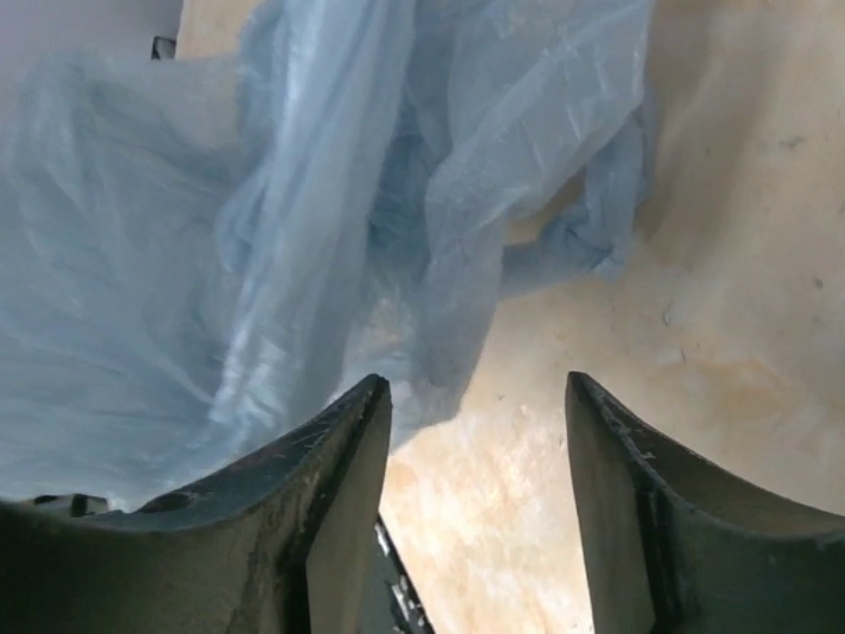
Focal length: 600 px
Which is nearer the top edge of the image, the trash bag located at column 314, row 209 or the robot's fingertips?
The trash bag located at column 314, row 209.

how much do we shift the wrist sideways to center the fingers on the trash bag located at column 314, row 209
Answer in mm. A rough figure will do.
36 millimeters left.

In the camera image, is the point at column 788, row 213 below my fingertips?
No.

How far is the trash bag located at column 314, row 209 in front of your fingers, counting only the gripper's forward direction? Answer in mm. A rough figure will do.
23 millimeters.

